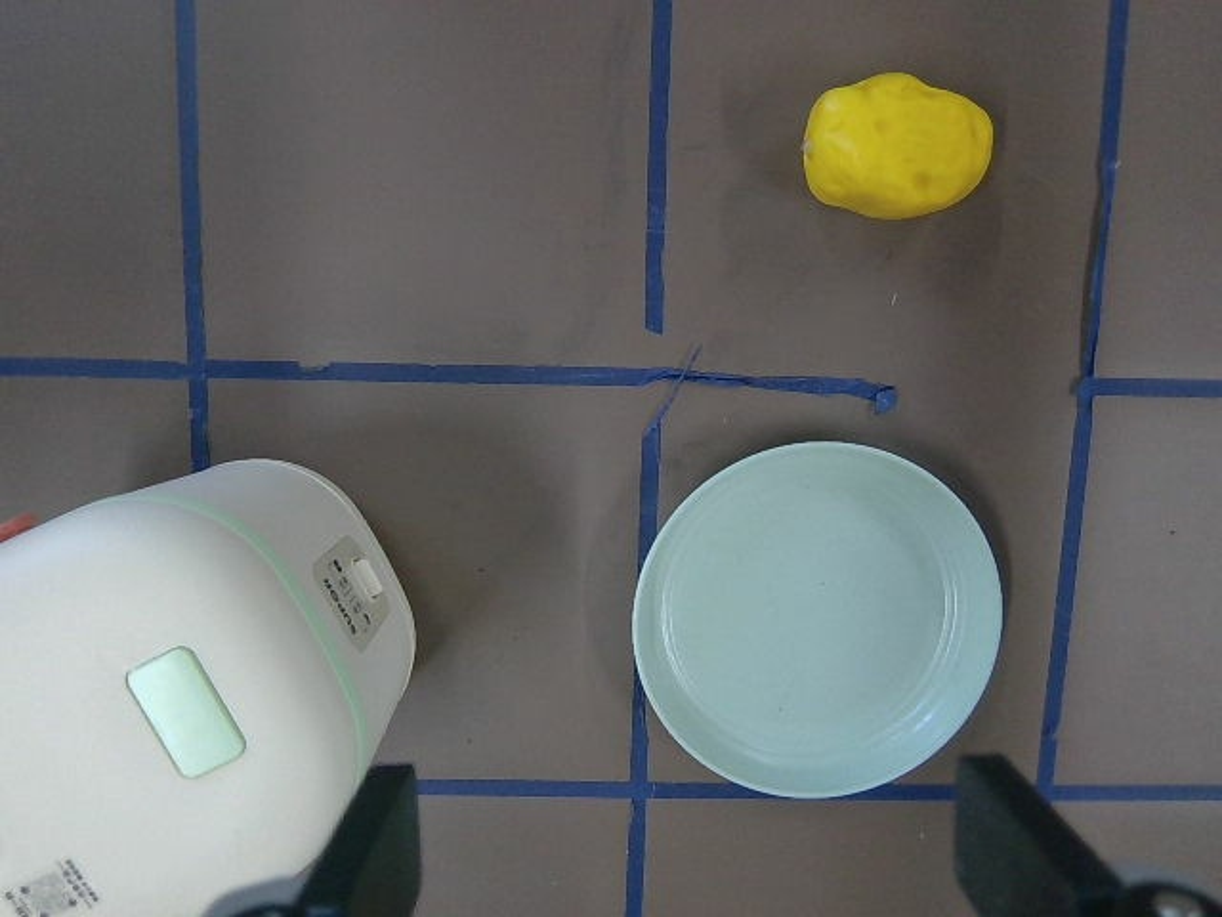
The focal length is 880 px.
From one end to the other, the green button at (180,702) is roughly 4 cm.
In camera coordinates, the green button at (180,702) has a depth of 31 cm.
